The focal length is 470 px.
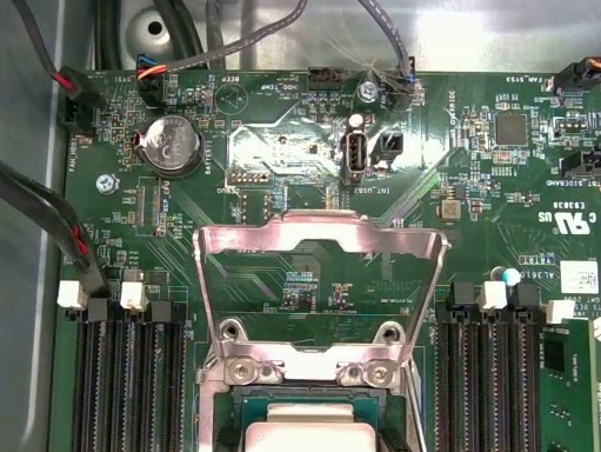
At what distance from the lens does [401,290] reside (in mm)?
163

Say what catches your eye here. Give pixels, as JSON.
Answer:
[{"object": "cpu cover", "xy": [321, 237]}]

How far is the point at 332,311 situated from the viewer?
0.162 m

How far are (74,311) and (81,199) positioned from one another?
0.043 metres

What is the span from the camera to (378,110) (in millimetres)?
173

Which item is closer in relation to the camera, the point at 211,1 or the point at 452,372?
the point at 452,372

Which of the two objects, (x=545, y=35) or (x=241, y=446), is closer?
(x=241, y=446)

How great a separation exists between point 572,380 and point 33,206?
0.514 ft

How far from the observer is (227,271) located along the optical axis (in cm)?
16.3

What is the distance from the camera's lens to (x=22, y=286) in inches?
5.75

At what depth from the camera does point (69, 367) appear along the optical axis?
6.13 inches

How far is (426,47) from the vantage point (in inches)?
7.55

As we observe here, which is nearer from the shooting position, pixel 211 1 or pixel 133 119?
pixel 133 119

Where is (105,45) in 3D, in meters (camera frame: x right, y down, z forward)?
(-0.080, -0.074, 0.191)

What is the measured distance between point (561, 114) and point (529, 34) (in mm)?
41

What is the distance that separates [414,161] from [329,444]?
0.101 metres

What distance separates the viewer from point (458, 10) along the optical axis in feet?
0.638

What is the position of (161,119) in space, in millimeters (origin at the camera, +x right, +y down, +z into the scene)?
(-49, -38, 166)
